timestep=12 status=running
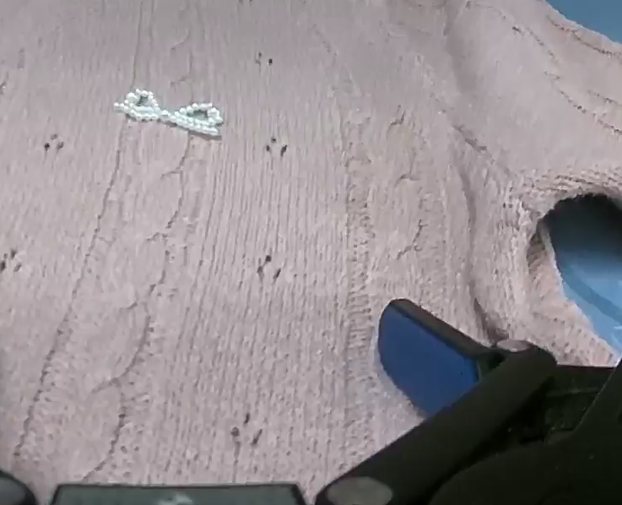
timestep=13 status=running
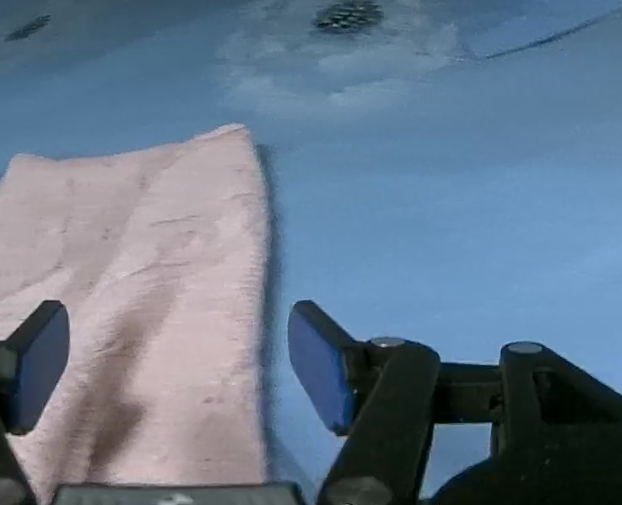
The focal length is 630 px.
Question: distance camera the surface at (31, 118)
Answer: 41.0 cm

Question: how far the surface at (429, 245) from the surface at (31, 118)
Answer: 30.6 cm

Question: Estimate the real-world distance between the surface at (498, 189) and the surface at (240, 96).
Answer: 17.1 cm

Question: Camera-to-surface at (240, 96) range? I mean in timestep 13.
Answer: 36.2 cm

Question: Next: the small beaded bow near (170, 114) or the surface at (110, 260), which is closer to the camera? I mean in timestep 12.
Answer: the surface at (110, 260)

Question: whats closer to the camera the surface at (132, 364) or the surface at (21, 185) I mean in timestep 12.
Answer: the surface at (132, 364)

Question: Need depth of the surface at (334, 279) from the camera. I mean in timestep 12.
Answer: 15.9 cm

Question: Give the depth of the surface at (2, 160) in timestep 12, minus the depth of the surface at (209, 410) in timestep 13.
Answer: -2.9 cm

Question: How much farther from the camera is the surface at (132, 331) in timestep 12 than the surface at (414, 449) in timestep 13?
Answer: 6.8 cm

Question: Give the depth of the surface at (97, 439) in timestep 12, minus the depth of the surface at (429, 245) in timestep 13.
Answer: -13.3 cm

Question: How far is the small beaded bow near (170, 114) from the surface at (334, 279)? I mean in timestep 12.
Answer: 8.6 cm

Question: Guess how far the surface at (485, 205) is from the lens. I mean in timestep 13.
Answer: 26.0 cm

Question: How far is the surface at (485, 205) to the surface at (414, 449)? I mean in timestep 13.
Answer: 20.2 cm

